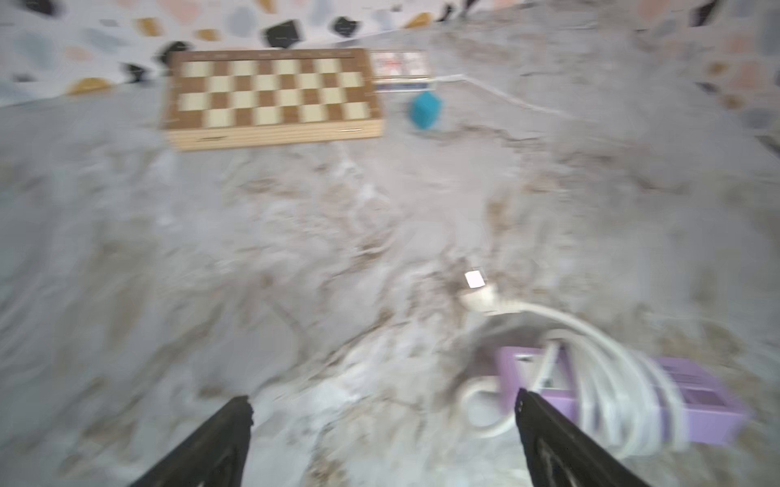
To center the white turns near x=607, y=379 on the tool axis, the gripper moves 0.16 metres right and 0.08 metres down.
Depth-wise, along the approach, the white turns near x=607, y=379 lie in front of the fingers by 0.08 metres.
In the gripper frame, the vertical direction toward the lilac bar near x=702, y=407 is down.
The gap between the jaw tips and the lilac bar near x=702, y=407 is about 0.25 metres.
